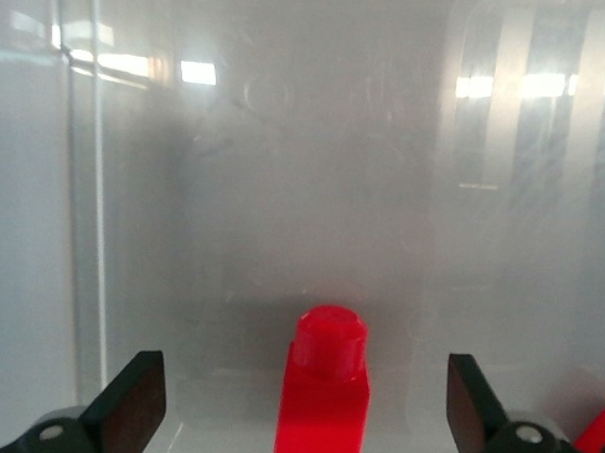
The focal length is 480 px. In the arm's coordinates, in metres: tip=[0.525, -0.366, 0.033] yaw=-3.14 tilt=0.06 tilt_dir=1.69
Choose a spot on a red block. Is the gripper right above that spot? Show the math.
Red block: pixel (322, 401)
Going straight down, the gripper lands at: (306, 378)
Gap right in the picture ~ 0.006 m
Gap up in the picture ~ -0.007 m
Picture right, in the arm's axes = (cos(yaw), sin(yaw)) = (cos(-3.14), sin(-3.14)) = (-1.000, -0.002)
Picture up, in the arm's axes = (-sin(yaw), cos(yaw)) = (0.002, -1.000)
Move = gap right * picture right + gap up * picture up = 0.006 * (-1.000, -0.002) + (-0.007) * (0.002, -1.000) = (-0.006, 0.007) m
New position = tip + move = (0.525, -0.366) + (-0.006, 0.007) = (0.519, -0.359) m
Distance to move = sqrt((-0.006)**2 + 0.007**2) = 0.009 m
Lined up (within 0.02 m)? 0.009 < 0.02, so yes
